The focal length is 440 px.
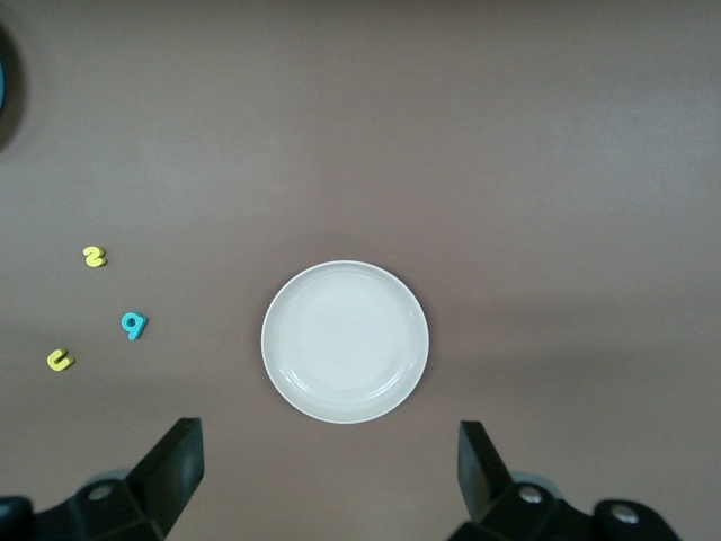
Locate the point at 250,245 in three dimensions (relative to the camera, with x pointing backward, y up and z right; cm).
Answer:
(-52.9, 3.3, -13.7)

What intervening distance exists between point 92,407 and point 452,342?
46.5 cm

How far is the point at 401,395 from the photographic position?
0.527 meters

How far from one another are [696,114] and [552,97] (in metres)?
0.172

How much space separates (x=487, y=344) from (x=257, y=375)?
0.949 ft

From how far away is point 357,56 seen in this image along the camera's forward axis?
1.656ft

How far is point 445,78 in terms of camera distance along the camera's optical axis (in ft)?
1.662

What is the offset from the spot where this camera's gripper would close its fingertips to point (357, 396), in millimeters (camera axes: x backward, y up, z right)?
(-377, -94, 4)

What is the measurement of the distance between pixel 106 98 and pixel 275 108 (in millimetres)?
202

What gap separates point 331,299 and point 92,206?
31.2 cm

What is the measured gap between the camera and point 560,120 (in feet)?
1.674

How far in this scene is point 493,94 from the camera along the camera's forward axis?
0.508 meters

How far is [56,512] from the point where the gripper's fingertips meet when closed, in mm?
86

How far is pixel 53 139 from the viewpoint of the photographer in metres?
0.518

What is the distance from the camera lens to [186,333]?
542 millimetres

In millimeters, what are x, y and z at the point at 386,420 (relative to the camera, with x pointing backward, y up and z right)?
(-551, -188, 30)

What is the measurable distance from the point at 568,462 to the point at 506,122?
43.3 centimetres

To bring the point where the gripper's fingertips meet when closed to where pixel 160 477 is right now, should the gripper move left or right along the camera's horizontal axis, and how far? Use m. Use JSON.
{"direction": "left", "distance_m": 0.045}

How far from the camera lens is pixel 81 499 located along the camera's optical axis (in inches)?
4.04

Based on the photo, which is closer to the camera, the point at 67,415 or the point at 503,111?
the point at 503,111

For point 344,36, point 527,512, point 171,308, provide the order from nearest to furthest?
point 527,512, point 344,36, point 171,308

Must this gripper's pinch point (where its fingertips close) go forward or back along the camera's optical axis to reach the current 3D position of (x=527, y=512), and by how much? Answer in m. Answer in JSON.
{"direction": "back", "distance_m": 0.066}

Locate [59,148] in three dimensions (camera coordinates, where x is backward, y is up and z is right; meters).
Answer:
(-0.519, 0.149, -0.366)

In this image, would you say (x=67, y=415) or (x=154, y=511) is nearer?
(x=154, y=511)

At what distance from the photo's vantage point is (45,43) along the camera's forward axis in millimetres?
507

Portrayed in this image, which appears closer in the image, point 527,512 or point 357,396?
point 527,512

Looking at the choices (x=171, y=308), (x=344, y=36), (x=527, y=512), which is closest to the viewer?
(x=527, y=512)
